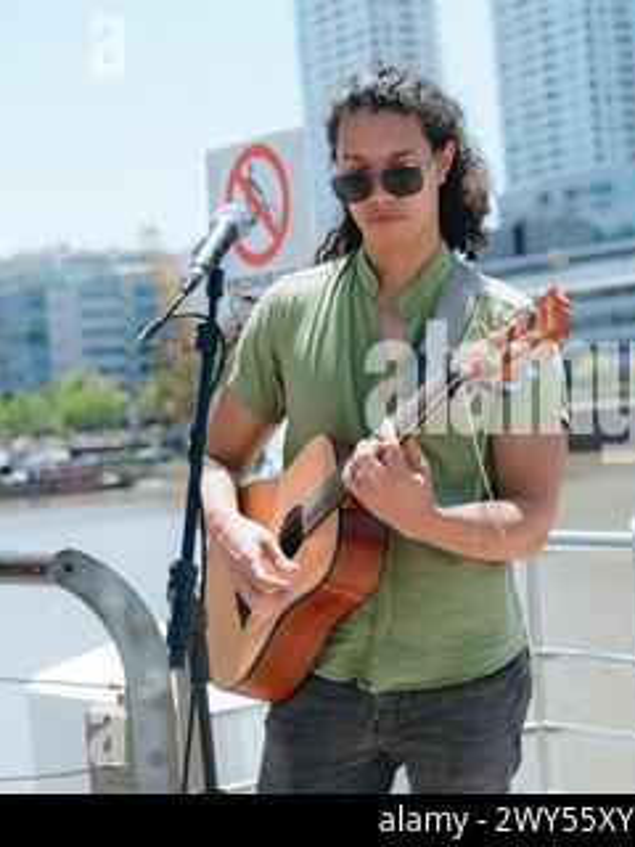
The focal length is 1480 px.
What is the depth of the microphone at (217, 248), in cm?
205.9
